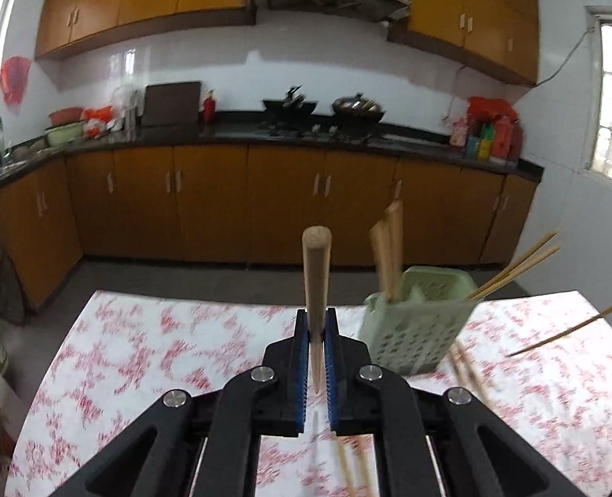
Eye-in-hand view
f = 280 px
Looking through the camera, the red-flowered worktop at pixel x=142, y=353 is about 33.3 cm away.
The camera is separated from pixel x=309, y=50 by 150.1 cm.
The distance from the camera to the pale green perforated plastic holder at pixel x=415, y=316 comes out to 28.5 cm.
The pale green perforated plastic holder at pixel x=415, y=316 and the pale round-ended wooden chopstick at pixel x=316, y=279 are 22.8 cm apart.
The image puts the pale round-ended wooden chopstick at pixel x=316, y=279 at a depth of 9.7 cm.
